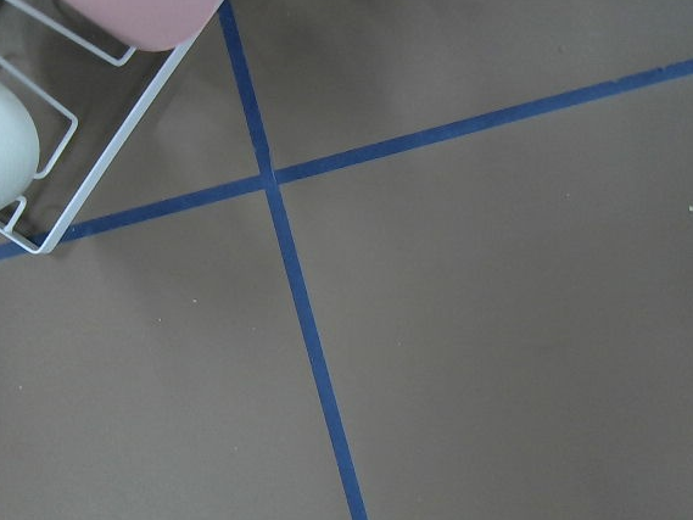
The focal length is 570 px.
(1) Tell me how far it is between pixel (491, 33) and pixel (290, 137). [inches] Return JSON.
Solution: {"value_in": 5.8}
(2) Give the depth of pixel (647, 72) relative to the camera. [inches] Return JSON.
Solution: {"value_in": 14.6}
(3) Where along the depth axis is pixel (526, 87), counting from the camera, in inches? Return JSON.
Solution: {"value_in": 14.6}
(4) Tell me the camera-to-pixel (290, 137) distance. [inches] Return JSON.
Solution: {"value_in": 14.4}
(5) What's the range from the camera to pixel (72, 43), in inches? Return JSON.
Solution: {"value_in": 14.2}
